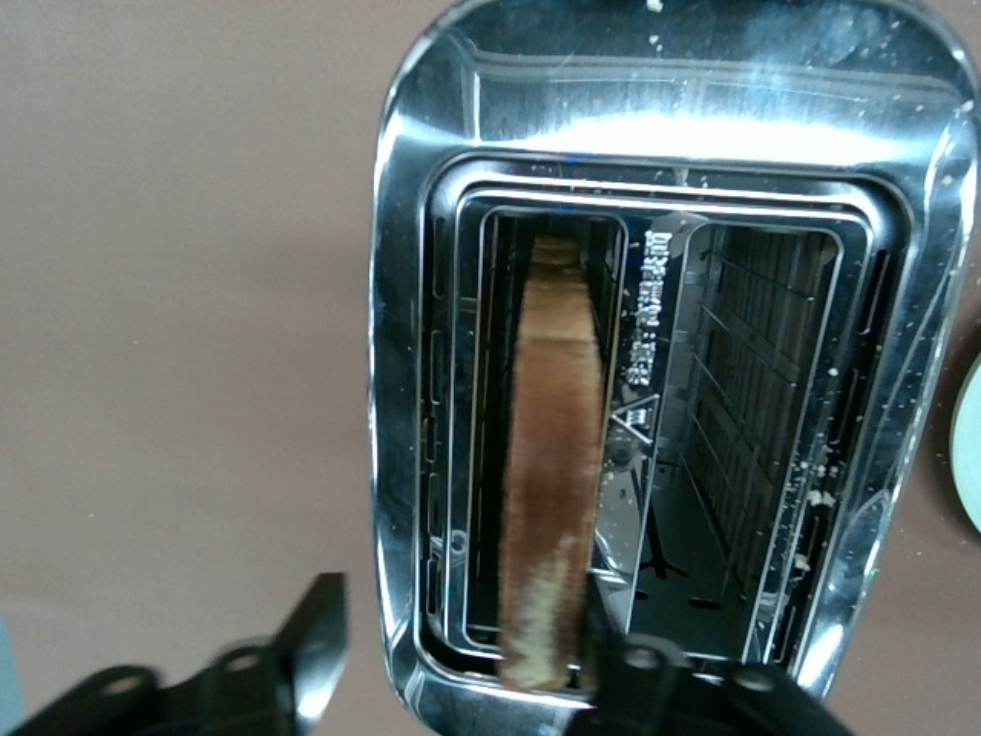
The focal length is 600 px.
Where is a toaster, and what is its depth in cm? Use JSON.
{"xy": [400, 382], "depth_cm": 16.8}
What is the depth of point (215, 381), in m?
0.383
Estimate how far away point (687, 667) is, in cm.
19.1
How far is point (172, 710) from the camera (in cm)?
10.5
